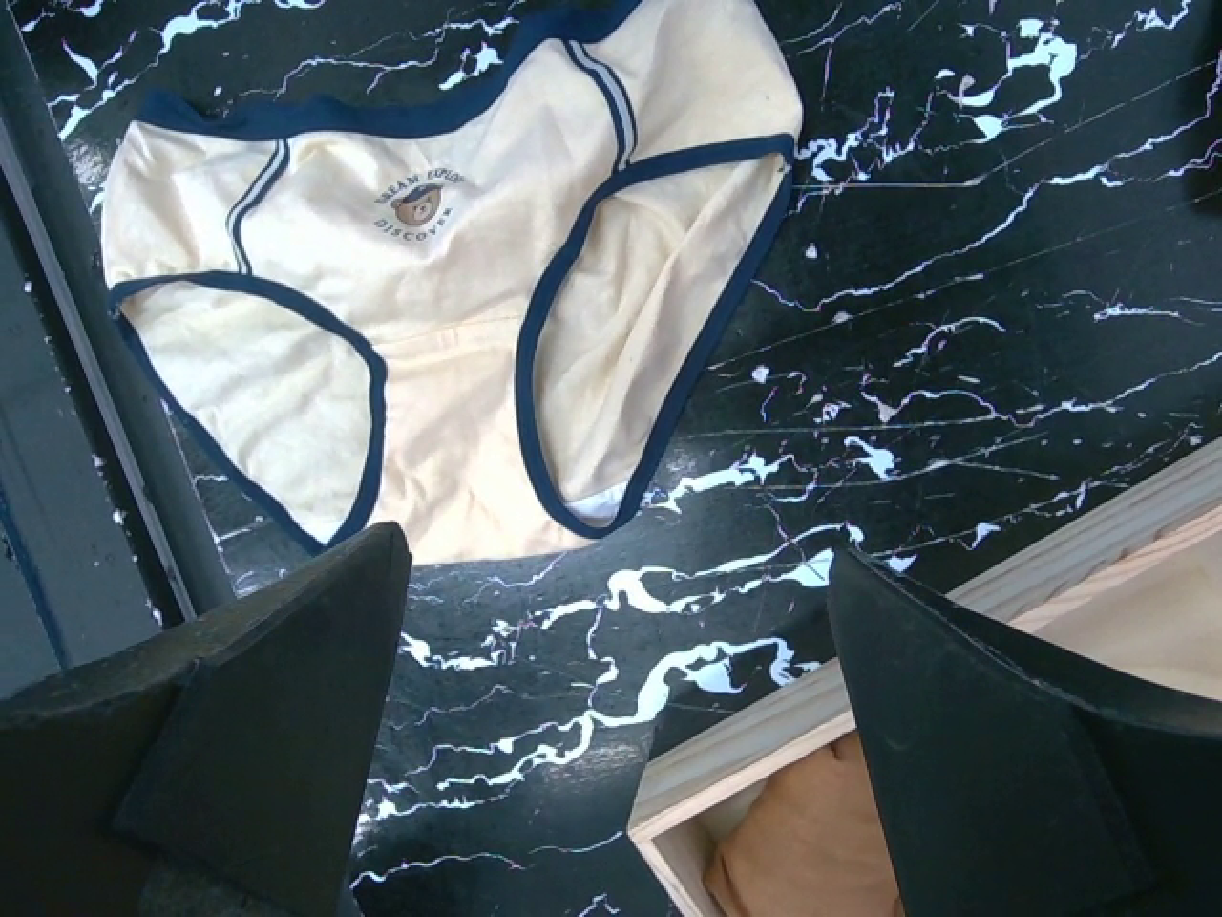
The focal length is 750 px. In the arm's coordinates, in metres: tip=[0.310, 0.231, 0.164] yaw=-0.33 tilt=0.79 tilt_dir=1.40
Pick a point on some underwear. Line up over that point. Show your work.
Underwear: at (443, 316)
Where the gripper would land: (676, 480)
Error right in the picture ≈ -0.088 m
Error up in the picture ≈ 0.066 m
Picture right, in the arm's axes = (cos(yaw), sin(yaw)) = (cos(-0.33), sin(-0.33)) = (0.946, -0.324)
Picture up, in the arm's axes = (-sin(yaw), cos(yaw)) = (0.324, 0.946)
Move = error right · picture right + error up · picture up = -0.088 · (0.946, -0.324) + 0.066 · (0.324, 0.946) = (-0.062, 0.091) m
Goal = tip + move = (0.310, 0.231) + (-0.062, 0.091) = (0.248, 0.322) m
Length of the move = √((-0.062)² + 0.091²) = 0.110 m
Lined up already (within 0.02 m)? 0.110 ≥ 0.02, so no
